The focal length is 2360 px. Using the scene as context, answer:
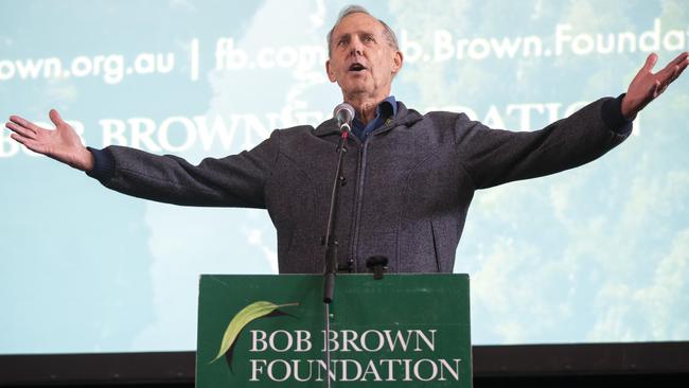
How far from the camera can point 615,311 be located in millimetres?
8117

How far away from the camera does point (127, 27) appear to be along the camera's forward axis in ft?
29.6

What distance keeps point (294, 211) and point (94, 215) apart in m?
3.29

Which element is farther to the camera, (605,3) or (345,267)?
(605,3)

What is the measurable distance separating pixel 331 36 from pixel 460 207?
83cm

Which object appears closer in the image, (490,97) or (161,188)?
(161,188)

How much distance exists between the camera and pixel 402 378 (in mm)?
4309

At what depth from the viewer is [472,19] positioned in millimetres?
8648

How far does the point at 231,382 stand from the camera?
4301 mm

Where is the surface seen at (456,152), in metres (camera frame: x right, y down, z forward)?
(0.26, -0.10, 5.53)

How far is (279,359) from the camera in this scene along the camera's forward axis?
4320mm

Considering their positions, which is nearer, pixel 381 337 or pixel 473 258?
pixel 381 337

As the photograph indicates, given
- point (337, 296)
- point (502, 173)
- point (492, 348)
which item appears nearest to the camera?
point (337, 296)

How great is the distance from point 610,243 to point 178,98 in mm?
1716

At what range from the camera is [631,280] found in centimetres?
816

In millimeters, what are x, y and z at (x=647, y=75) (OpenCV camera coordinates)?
(612, -239, 4777)

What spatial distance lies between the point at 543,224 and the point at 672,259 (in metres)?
0.48

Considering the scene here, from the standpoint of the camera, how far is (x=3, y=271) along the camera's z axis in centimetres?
869

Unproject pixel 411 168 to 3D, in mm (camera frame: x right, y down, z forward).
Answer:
(156, -60, 5473)

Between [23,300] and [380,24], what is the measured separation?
9.66ft

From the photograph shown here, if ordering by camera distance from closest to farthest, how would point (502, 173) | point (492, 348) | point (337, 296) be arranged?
point (337, 296)
point (502, 173)
point (492, 348)

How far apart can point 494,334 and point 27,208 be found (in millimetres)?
1884

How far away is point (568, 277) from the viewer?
322 inches
